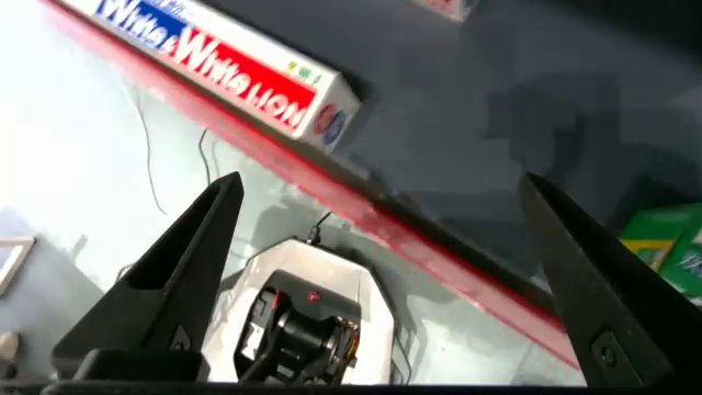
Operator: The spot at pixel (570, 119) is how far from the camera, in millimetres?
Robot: 186
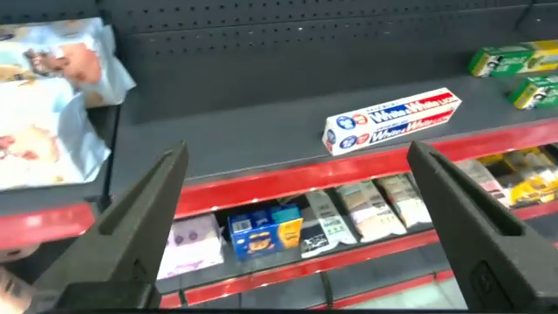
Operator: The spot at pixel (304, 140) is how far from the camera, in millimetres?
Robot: 415
